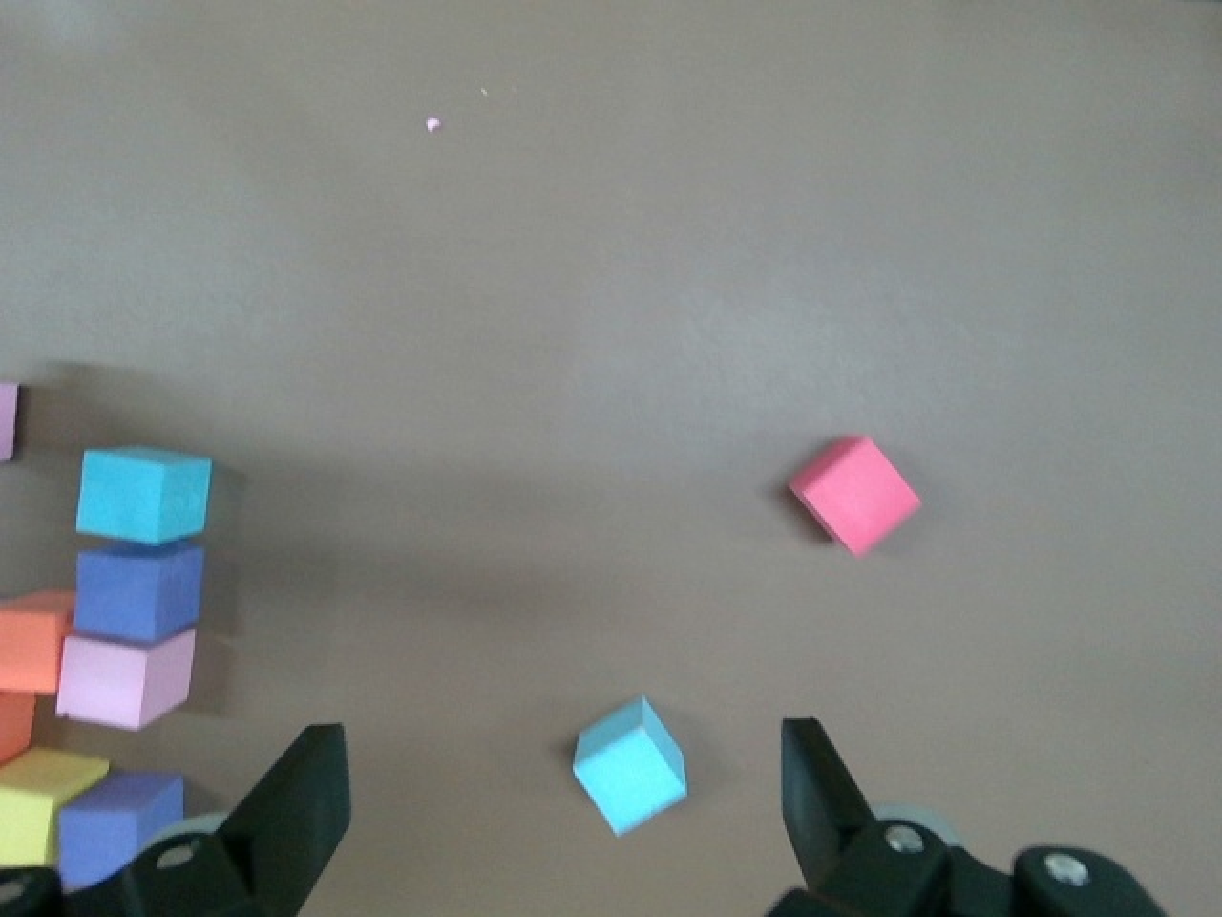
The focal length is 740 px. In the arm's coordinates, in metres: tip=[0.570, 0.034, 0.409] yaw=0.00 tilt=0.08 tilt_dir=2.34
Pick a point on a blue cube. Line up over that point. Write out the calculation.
Blue cube: at (631, 763)
Going straight down, the gripper lands at: (625, 506)
Offset right in the picture ~ 0.004 m
Offset up in the picture ~ -0.179 m
Picture right, in the arm's axes = (cos(yaw), sin(yaw)) = (cos(0.00), sin(0.00)) = (1.000, 0.000)
Picture up, in the arm's axes = (-sin(yaw), cos(yaw)) = (0.000, 1.000)
Move = offset right * picture right + offset up * picture up = 0.004 * (1.000, 0.000) + (-0.179) * (0.000, 1.000) = (0.004, -0.179) m
Goal = tip + move = (0.570, 0.034) + (0.004, -0.179) = (0.574, -0.145) m
Distance to move = sqrt(0.004**2 + (-0.179)**2) = 0.179 m
Lined up before moving (within 0.02 m)? 0.179 >= 0.02, so no
